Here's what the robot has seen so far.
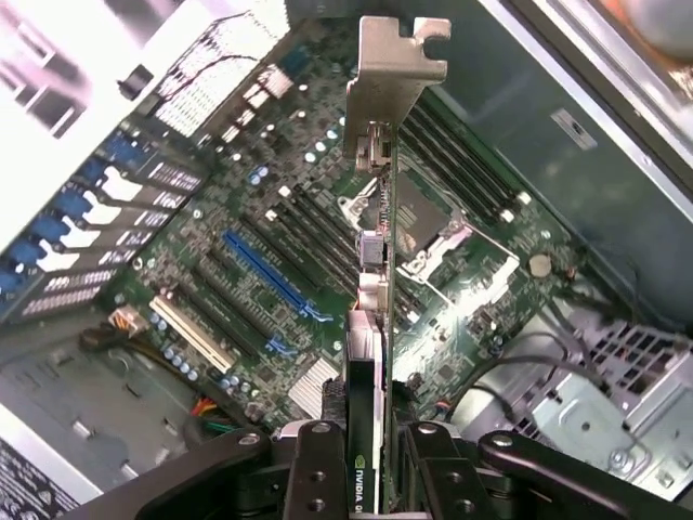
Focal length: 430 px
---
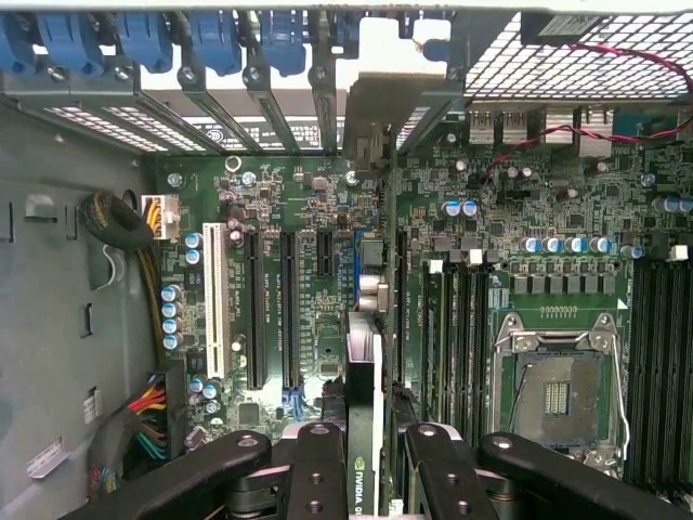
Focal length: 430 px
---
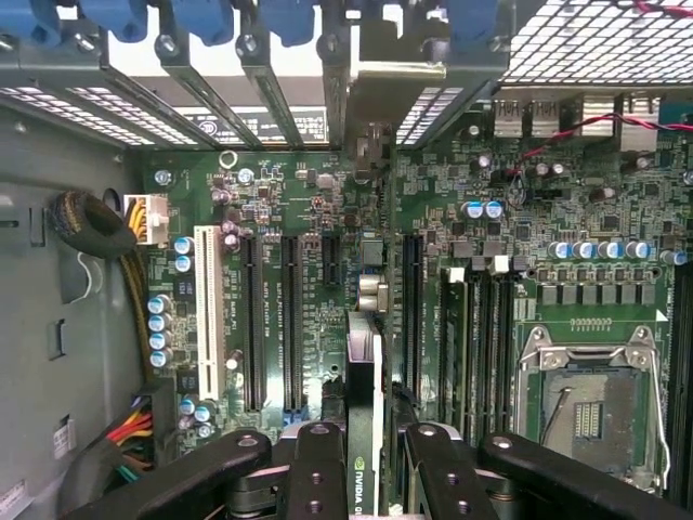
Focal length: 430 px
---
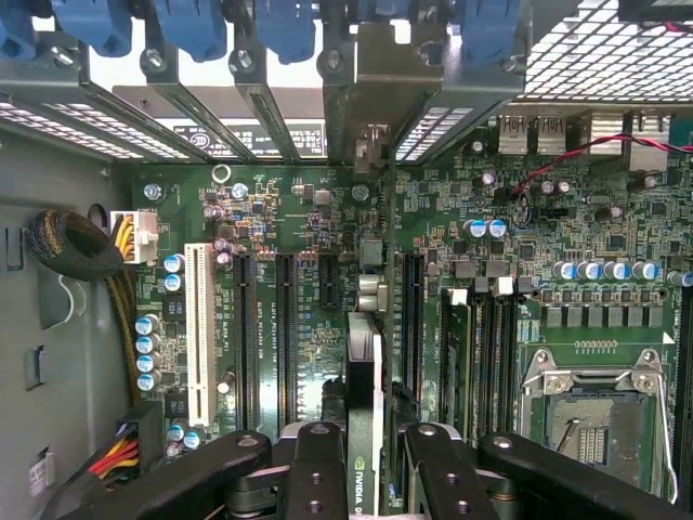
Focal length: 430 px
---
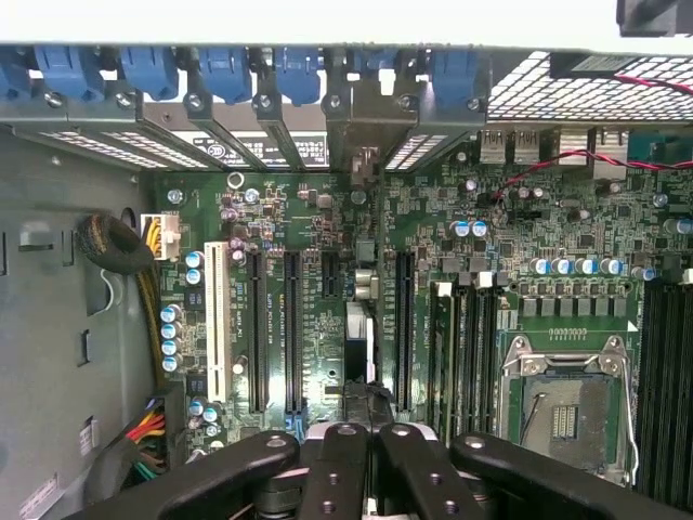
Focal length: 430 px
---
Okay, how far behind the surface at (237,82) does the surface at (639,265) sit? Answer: Approximately 129 millimetres.
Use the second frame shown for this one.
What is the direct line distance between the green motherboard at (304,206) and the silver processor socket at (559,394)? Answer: 187 millimetres
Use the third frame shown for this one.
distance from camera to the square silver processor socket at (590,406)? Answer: Roughly 226 millimetres.
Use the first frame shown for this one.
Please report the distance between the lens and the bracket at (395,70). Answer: It's 107 millimetres away.
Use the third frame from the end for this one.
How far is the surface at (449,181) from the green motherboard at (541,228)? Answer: 54 millimetres
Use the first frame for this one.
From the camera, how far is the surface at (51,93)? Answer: It's roughly 348 millimetres from the lens.
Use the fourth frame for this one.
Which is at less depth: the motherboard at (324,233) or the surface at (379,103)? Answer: The surface at (379,103) is in front.
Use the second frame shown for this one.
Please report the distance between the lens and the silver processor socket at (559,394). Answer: Depth: 252 millimetres.
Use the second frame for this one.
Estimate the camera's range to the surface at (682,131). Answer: Maybe 220 millimetres.
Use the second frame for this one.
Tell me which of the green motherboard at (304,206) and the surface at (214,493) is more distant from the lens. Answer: The green motherboard at (304,206).
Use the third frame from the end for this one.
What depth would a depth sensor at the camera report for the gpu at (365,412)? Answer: Somewhere near 124 millimetres.
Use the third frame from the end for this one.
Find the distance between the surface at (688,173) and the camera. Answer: Approximately 218 millimetres.
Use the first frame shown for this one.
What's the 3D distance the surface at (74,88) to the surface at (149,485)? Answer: They're about 399 millimetres apart.
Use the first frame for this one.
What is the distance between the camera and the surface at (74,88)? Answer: Somewhere near 366 millimetres.
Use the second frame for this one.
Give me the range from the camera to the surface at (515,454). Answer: It's about 94 millimetres away.
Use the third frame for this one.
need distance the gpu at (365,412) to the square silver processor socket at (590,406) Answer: Close to 164 millimetres.
